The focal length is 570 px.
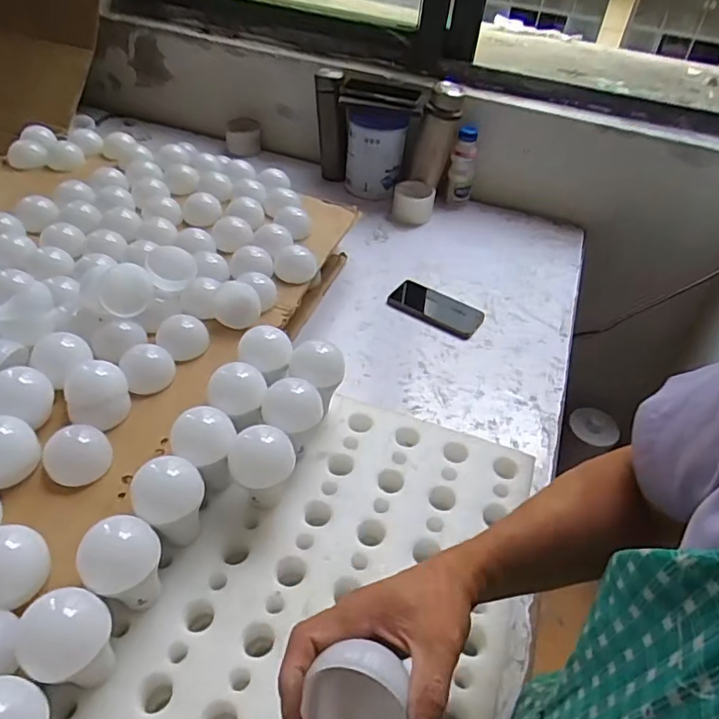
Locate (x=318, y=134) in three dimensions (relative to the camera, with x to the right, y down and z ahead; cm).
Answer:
(-9.8, -53.9, 136.7)

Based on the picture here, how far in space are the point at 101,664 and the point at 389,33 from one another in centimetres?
132.3

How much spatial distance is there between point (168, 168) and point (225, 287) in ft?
1.422

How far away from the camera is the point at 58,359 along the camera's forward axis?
2.199ft

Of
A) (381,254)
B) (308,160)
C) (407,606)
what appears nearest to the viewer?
(407,606)

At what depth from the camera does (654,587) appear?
0.287 meters

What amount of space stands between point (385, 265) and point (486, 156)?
0.384 meters

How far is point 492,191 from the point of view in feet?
4.340

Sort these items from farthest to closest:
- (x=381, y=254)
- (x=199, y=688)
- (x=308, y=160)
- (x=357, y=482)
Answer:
(x=308, y=160) > (x=381, y=254) > (x=357, y=482) > (x=199, y=688)

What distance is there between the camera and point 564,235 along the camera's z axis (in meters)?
1.291

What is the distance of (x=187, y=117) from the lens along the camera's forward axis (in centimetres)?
169.5

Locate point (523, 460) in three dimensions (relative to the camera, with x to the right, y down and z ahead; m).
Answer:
(0.198, 0.122, 0.690)

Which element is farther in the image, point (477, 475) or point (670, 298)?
point (670, 298)

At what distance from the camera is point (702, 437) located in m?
0.362

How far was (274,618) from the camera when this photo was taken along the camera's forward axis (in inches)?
21.04

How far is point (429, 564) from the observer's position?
385 millimetres

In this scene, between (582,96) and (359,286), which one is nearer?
(359,286)

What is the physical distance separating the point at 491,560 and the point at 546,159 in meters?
1.099

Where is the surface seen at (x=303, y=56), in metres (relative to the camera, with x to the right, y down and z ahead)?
(-0.132, -0.718, 1.351)

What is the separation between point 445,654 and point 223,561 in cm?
31.5

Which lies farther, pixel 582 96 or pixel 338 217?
pixel 582 96

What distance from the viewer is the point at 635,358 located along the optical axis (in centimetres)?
138.6

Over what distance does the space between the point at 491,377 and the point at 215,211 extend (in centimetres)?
55.0
